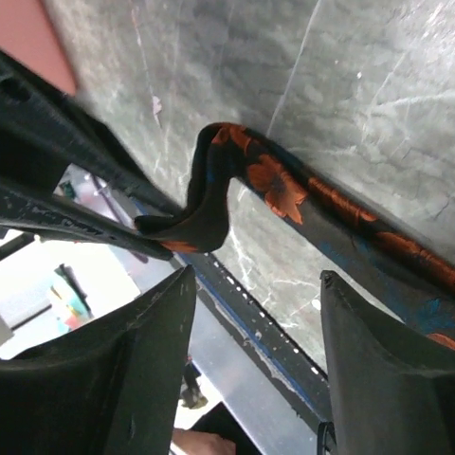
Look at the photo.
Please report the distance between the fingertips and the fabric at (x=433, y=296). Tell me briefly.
The straight-line distance between the gripper tips and the fabric at (x=433, y=296) is 6.2 cm.
